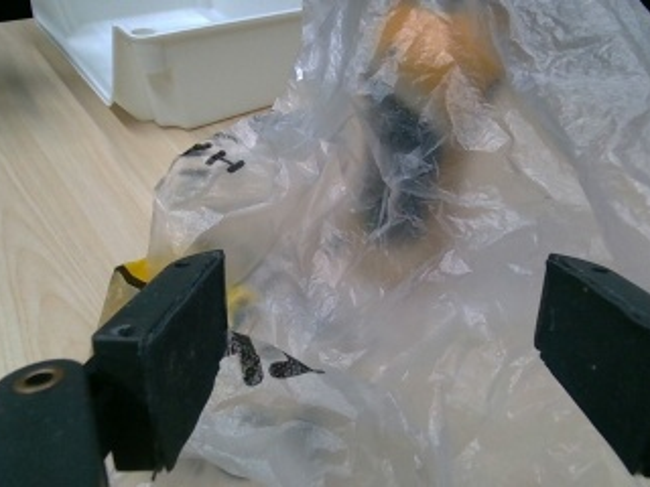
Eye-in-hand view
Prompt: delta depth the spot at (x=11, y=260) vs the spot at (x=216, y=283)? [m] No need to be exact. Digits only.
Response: 0.16

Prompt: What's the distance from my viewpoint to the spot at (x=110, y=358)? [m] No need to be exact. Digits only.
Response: 0.06

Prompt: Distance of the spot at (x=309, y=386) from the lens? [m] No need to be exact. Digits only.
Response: 0.13

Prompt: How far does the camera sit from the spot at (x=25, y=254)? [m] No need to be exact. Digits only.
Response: 0.26

